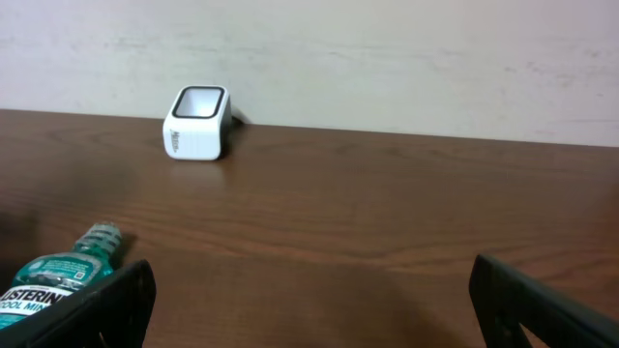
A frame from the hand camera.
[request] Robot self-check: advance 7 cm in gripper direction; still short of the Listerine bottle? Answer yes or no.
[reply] yes
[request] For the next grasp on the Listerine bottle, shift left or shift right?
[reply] left
